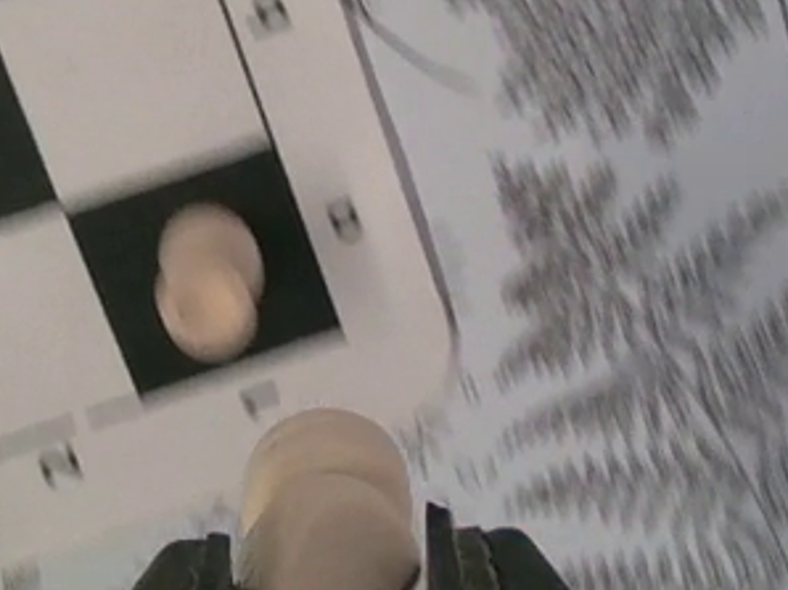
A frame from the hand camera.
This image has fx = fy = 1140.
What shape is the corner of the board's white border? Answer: The corner of the border is rounded.
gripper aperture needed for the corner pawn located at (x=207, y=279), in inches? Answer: 0.7 inches.
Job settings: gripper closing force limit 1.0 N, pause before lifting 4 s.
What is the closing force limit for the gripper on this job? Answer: The gripper's closing force limit is 1.0 N.
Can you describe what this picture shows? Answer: A gripper holds a pale rounded piece near the corner of a black and white board, where a similar piece stands on a dark square, with a grey and white leafy pattern on the surface beside it.
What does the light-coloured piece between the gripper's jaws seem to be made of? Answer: Pale wood or plastic
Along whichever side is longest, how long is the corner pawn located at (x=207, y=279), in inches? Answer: 1.1 inches.
